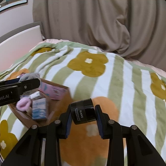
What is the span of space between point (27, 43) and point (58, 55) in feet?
1.621

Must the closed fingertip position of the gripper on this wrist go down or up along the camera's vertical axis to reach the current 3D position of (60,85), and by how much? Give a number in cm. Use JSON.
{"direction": "up", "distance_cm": 3.6}

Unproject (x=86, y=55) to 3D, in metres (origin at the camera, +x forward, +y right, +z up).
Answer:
(0.549, 0.025, 0.201)

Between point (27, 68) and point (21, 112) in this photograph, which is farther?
point (27, 68)

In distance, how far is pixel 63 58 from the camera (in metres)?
0.554

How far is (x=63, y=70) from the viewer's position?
426 mm

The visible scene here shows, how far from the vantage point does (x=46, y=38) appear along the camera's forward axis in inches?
35.51

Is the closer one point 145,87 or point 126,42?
point 145,87

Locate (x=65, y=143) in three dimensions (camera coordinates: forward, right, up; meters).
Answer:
(0.197, -0.057, -0.194)

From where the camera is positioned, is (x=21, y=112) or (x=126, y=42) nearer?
(x=21, y=112)

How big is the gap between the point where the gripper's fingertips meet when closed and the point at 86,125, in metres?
0.155

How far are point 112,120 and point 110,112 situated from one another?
22.8 centimetres

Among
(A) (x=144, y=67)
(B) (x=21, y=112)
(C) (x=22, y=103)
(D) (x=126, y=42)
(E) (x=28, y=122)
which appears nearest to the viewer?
(E) (x=28, y=122)

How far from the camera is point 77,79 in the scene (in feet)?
1.246

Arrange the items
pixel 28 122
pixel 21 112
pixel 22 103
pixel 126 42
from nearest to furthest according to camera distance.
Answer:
pixel 28 122, pixel 21 112, pixel 22 103, pixel 126 42

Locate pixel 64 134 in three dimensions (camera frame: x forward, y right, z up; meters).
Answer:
(0.060, -0.017, -0.048)

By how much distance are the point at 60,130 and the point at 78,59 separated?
50.7 cm

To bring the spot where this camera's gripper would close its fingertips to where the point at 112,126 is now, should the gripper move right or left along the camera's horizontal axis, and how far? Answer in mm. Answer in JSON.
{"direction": "right", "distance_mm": 28}

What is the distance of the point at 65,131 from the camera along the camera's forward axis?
64 mm

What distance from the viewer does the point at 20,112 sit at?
21.3cm

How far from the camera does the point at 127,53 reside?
55.5cm

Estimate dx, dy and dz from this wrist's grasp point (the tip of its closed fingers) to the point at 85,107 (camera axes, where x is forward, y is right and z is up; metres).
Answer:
(-0.026, 0.001, 0.011)

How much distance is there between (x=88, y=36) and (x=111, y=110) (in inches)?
29.87

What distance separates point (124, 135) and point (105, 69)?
1.368ft

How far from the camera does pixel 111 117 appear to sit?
0.867ft

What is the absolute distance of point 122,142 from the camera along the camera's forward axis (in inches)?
1.73

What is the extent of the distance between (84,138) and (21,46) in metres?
0.942
